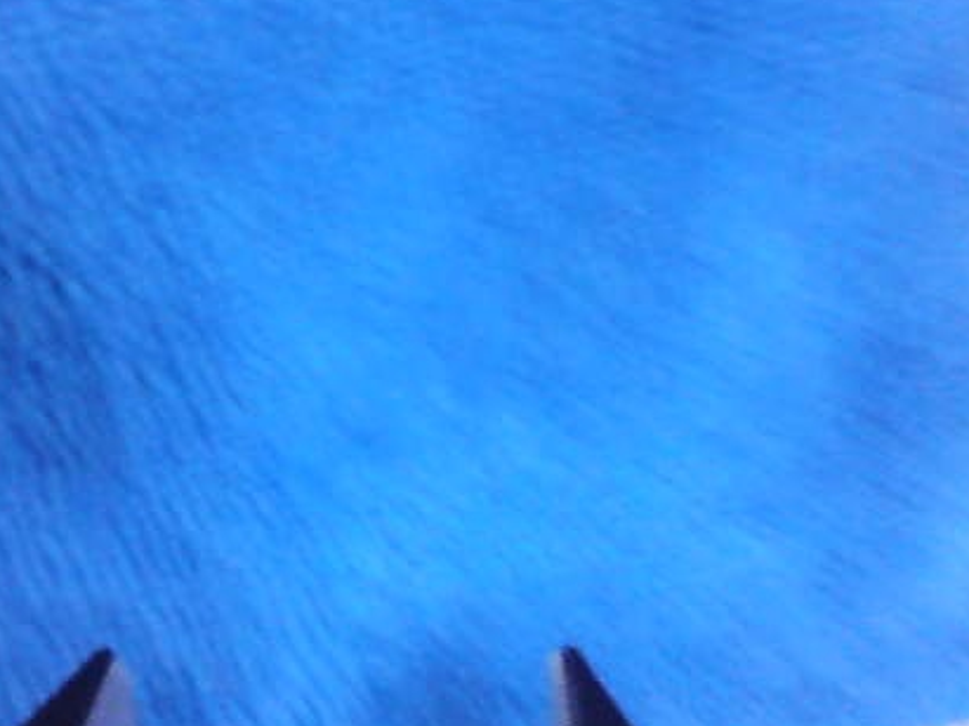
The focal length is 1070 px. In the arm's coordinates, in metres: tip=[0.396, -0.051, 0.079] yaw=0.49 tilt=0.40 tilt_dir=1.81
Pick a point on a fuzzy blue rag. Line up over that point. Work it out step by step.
Fuzzy blue rag: at (335, 258)
Spot straight below the gripper: (341, 526)
Offset right in the image ≈ 0.000 m
Offset up in the image ≈ 0.032 m
Image right, in the arm's axes = (cos(yaw), sin(yaw)) = (cos(0.49), sin(0.49)) = (0.882, 0.471)
Image up, in the arm's axes = (-sin(yaw), cos(yaw)) = (-0.471, 0.882)
Move = offset right × image right + offset up × image up = 0.000 × (0.882, 0.471) + 0.032 × (-0.471, 0.882) = (-0.015, 0.028) m
New position = tip + move = (0.396, -0.051) + (-0.015, 0.028) = (0.381, -0.023) m
Distance to move = √((-0.015)² + 0.028²) = 0.032 m
Lined up before moving (within 0.02 m)? 0.032 ≥ 0.02, so no
